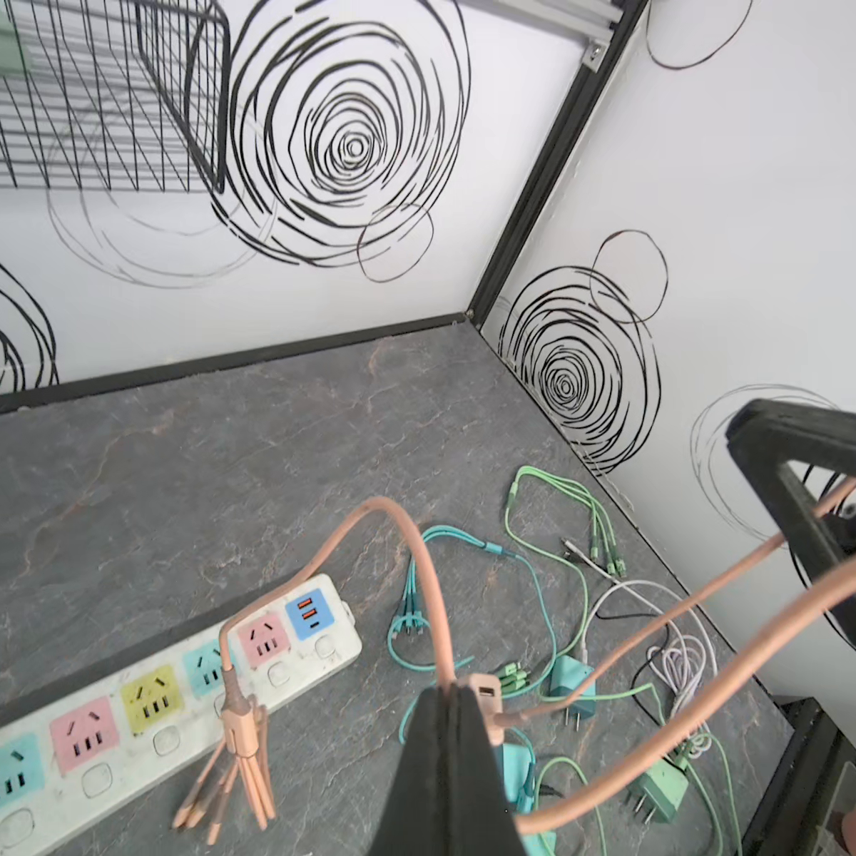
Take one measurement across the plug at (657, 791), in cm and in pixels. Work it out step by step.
True size ≈ 5.2 cm
Opposite edges: (631, 792), (687, 790)
Size in pixels = √((687 − 631)² + (792 − 790)²) = 56 px
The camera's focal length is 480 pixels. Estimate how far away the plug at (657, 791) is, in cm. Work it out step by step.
Depth = focal length × true size ÷ size in pixels = 480 × 5.2 ÷ 56 = 44.6 cm
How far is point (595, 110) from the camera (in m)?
0.647
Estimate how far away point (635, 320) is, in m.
0.675
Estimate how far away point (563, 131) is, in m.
0.664
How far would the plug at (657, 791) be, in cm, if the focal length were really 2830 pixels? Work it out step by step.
Depth = focal length × true size ÷ size in pixels = 2830 × 5.2 ÷ 56 = 262.8 cm
